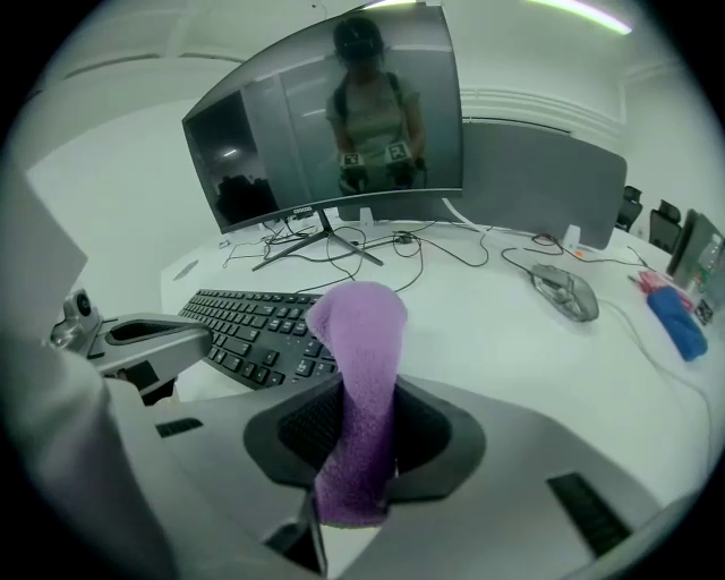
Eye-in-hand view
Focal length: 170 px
**Can you tell how far the purple cloth is from the camera in cm? Answer in a sentence.**
The photo places the purple cloth at a depth of 8.9 centimeters.

